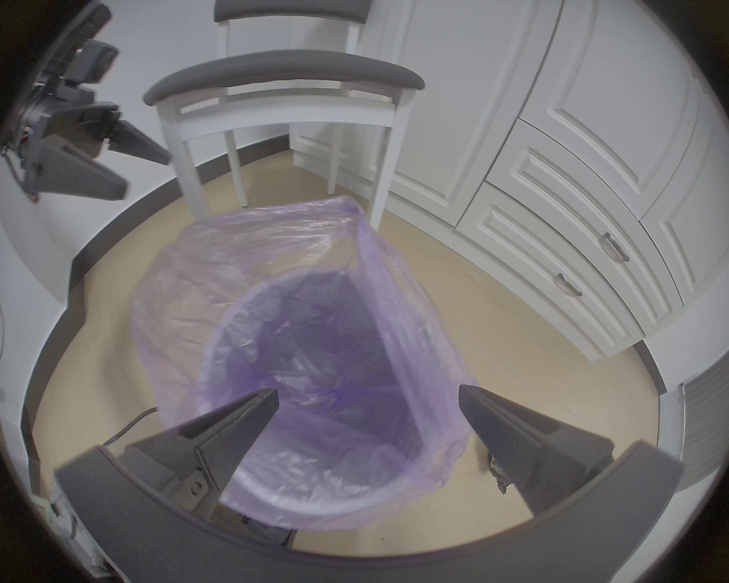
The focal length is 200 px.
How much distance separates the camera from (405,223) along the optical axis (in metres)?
0.689

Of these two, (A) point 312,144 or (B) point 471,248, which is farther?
(A) point 312,144

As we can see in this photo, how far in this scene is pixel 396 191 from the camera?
0.621 meters

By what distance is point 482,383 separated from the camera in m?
0.410

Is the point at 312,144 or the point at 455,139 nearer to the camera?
the point at 455,139

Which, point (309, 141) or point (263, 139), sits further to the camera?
point (263, 139)

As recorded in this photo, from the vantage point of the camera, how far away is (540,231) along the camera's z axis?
41.0 cm

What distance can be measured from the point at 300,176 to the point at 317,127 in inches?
9.06

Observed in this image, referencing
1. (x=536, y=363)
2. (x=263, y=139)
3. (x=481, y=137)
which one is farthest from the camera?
(x=263, y=139)

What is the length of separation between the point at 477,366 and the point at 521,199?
44.4cm

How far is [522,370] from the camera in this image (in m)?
0.439

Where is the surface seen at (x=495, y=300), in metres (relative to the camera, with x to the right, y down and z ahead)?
(0.418, 0.028, 0.559)

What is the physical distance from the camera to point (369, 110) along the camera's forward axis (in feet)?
0.742

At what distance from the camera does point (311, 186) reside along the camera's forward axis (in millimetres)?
732

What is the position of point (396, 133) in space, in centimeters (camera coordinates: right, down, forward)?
(5.3, -25.8, 26.6)

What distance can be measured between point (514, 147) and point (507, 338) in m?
0.507

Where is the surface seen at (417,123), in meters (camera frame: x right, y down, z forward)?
(0.147, -0.462, 0.429)

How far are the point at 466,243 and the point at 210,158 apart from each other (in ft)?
3.563

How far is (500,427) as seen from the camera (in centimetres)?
5.4

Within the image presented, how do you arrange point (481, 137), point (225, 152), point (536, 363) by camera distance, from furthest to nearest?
point (225, 152), point (536, 363), point (481, 137)

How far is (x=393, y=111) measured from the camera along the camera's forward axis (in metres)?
0.236

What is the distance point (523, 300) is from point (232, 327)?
2.624ft

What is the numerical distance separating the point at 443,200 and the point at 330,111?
0.445m
